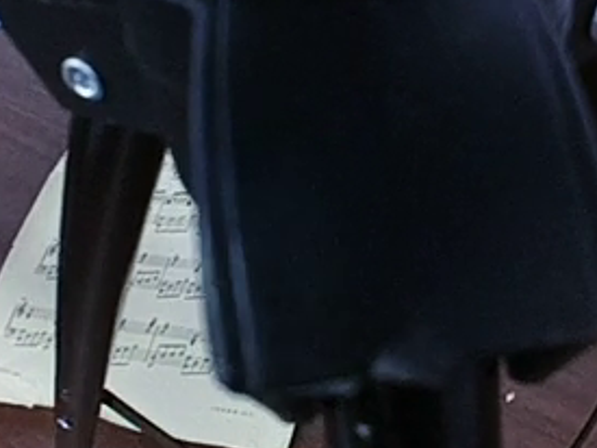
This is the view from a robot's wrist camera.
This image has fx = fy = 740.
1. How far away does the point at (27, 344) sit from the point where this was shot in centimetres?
That's 39.8 centimeters.
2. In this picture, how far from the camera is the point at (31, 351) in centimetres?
About 39.5 centimeters from the camera.
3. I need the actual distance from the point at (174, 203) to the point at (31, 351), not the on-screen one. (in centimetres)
Approximately 12.6 centimeters.
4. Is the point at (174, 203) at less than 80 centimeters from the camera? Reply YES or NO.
YES
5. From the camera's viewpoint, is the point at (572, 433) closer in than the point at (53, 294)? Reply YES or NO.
YES
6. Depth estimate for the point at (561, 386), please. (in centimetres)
Estimated at 32.4 centimeters.
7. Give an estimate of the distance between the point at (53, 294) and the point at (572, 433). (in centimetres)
Just about 29.4 centimeters.
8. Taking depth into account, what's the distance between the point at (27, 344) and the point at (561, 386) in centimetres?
approx 28.5 centimeters
